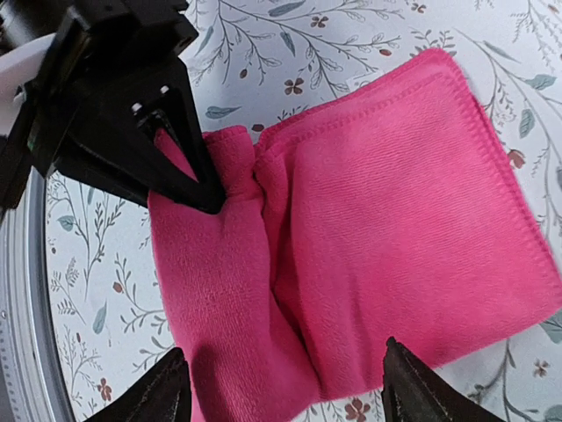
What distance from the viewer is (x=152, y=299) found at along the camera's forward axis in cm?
17.7

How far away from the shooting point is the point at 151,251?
0.607 ft

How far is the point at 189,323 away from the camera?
0.106 meters

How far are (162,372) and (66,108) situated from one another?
0.322 feet

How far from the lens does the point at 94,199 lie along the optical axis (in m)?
0.217

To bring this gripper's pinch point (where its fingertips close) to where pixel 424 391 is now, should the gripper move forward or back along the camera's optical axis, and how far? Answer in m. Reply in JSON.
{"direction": "back", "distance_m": 0.032}

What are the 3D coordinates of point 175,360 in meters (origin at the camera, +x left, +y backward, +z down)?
(0.035, -0.084, 0.049)

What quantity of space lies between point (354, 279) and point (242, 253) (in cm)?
5.3

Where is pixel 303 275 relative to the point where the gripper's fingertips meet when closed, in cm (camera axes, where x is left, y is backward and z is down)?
(-0.8, -4.3, -2.2)

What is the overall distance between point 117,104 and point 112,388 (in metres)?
0.200

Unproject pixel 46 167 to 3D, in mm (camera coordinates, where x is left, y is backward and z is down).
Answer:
(108, -107, -19)

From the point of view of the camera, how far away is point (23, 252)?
24.3cm

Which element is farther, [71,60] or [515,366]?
[515,366]

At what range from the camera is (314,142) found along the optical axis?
6.03 inches

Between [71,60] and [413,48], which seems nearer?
[71,60]

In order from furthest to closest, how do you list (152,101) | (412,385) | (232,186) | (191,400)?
(232,186) > (152,101) > (191,400) > (412,385)

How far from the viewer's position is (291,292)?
138 millimetres

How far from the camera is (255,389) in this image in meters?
0.095

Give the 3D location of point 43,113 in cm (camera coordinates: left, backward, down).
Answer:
(9.9, -9.2, -3.9)

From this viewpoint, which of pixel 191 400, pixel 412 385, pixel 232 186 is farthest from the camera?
pixel 232 186

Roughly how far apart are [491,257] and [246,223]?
0.120 metres

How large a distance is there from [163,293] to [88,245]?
0.469 feet

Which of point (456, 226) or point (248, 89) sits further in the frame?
point (248, 89)

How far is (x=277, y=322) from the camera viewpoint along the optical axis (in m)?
0.127

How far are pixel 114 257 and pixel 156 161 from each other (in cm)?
12.4

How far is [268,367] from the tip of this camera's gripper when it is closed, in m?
0.012

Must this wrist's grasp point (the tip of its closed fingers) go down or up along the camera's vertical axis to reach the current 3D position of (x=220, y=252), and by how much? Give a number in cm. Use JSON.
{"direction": "up", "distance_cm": 3.4}
